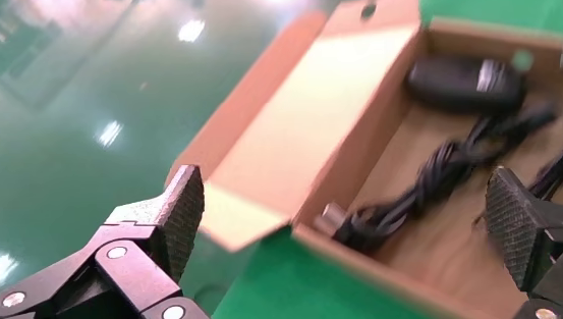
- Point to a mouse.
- (464, 82)
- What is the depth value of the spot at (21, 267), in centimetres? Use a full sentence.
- The spot at (21, 267) appears at a camera distance of 159 centimeters.
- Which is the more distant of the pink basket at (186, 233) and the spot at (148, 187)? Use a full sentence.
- There isn't a pink basket in this view.
